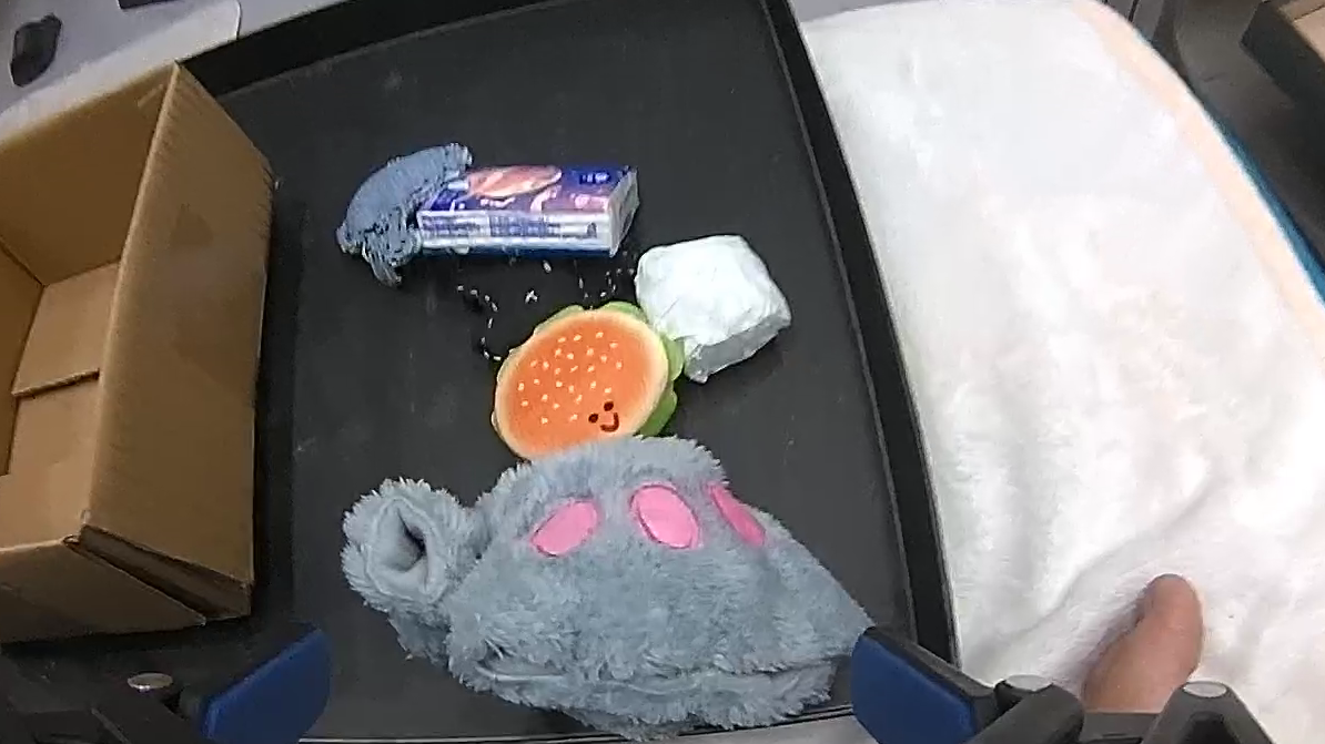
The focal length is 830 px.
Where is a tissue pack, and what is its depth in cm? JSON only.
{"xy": [527, 211], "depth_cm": 26.2}
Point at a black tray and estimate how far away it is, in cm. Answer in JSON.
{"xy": [832, 170], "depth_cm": 27.2}
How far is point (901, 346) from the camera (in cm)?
22.9
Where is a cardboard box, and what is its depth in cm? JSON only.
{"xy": [44, 380], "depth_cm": 30.7}
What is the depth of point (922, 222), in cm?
26.6
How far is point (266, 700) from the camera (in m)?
0.10
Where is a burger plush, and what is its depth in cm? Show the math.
Pixel: (583, 386)
Edges: (493, 395), (682, 356)
Span in pixels = sqrt((682 - 493)^2 + (395 - 356)^2) = 193 px
Actual span: about 5.9 cm
Depth = focal length * actual span / span in pixels = 830 * 5.9 / 193 = 25.4 cm
